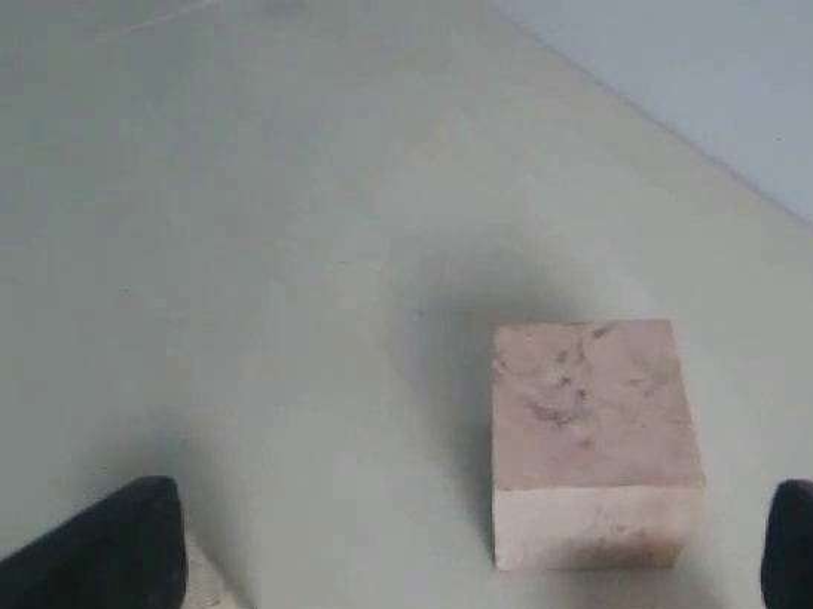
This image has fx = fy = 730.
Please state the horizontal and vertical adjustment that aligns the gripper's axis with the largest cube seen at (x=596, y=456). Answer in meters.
Right 0.047 meters; down 0.066 meters
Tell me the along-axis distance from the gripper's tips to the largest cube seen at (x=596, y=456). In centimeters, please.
Around 13.3 centimeters
